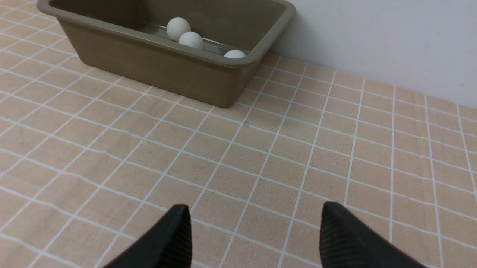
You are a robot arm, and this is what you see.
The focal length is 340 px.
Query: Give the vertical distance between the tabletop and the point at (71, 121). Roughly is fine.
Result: Around 0 cm.
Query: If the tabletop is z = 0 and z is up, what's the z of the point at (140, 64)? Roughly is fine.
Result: Around 4 cm.
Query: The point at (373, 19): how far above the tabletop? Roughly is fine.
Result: Around 9 cm.
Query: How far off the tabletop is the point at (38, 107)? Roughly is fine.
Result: Around 0 cm.
